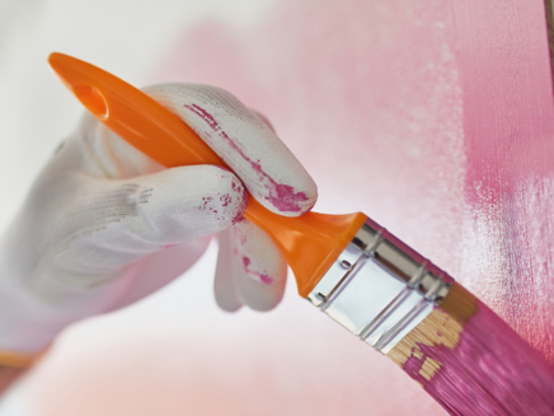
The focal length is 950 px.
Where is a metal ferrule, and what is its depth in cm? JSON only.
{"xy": [380, 288], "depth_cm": 32.2}
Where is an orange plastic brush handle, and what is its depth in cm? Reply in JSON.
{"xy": [189, 149], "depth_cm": 37.3}
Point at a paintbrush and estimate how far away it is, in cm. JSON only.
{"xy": [370, 285], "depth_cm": 32.4}
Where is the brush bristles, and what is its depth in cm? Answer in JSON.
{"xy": [484, 375], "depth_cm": 32.5}
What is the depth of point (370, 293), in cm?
32.5
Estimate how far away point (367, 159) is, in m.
0.438
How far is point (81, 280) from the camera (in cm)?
46.8
